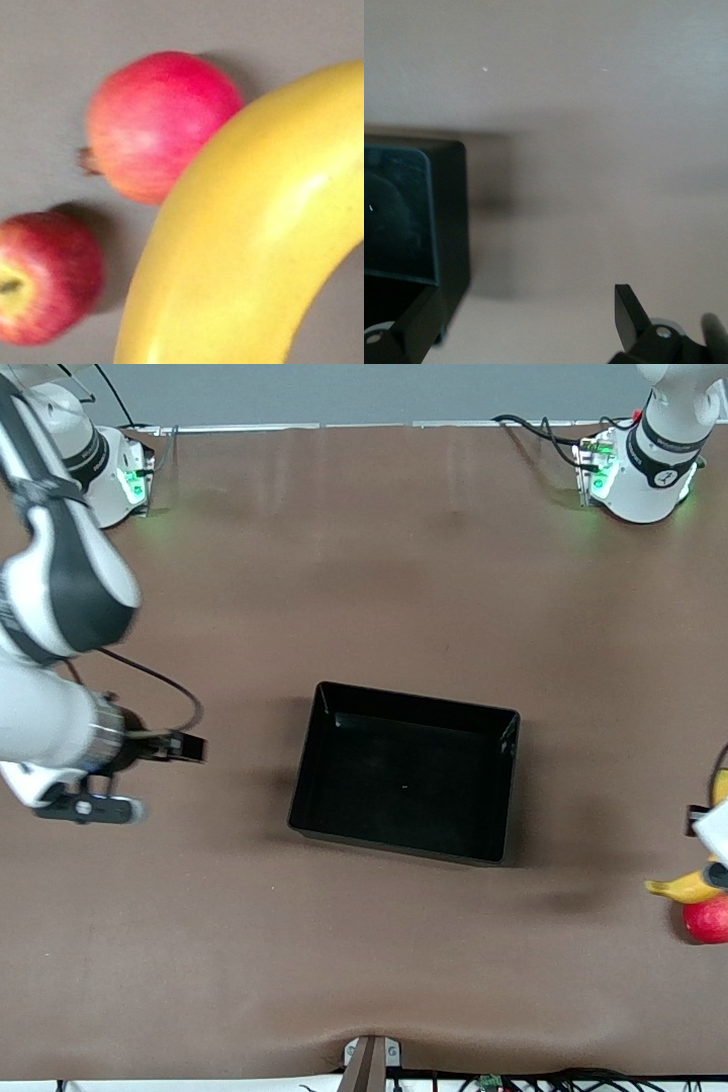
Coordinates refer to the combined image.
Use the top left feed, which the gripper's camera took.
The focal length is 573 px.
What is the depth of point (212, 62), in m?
0.311
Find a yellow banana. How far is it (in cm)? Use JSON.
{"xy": [293, 246], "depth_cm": 10.6}
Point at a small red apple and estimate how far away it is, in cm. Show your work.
Location: (30, 277)
Endpoints: (1, 222), (63, 332)
Apparent size = sqrt((63 - 1)^2 + (332 - 222)^2) = 126 px
True size: about 6.5 cm
Distance = focal length * true size / apparent size = 573 * 6.5 / 126 = 29.6 cm
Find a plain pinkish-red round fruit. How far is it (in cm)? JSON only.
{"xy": [161, 123], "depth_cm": 24.9}
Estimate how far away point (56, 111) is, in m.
0.333
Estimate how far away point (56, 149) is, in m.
0.338
